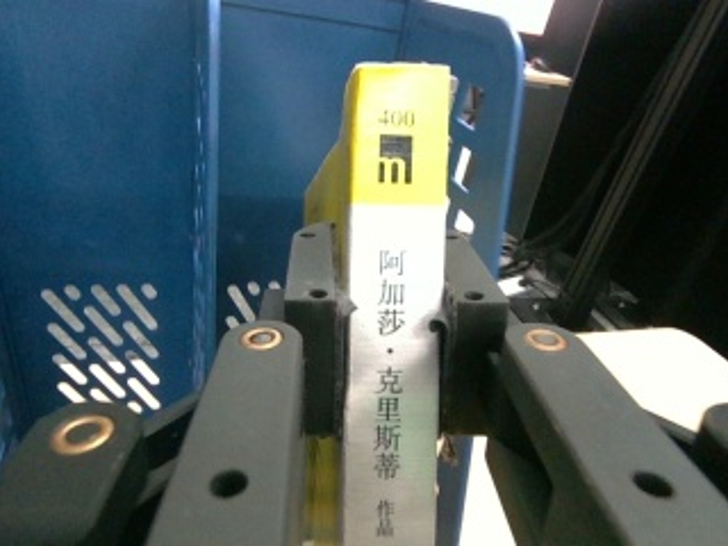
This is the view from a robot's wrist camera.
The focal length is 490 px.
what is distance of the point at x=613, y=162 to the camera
1.515 meters.
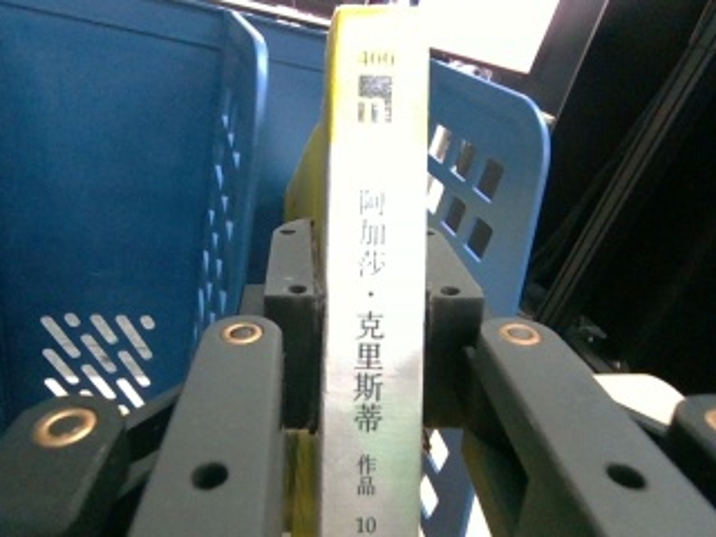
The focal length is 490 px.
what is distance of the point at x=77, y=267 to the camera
0.196 meters.
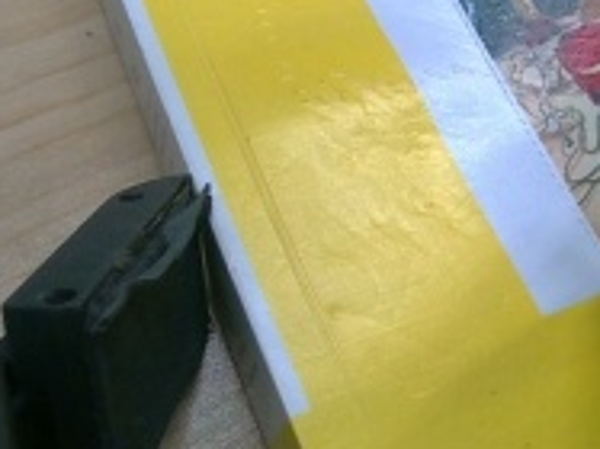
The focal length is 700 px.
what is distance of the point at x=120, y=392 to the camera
0.068 meters.
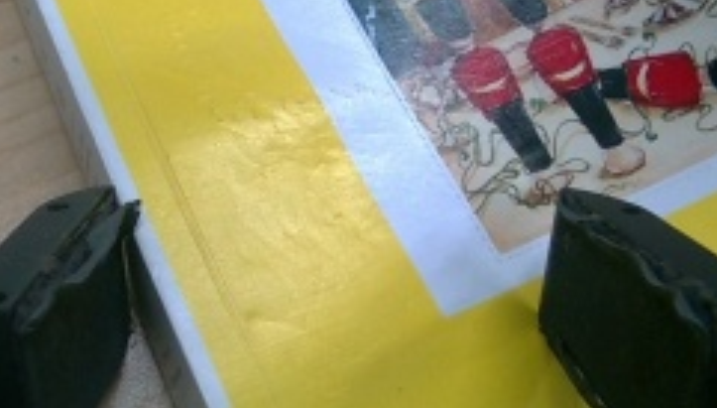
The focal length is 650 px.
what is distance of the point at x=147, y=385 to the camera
0.094 meters.
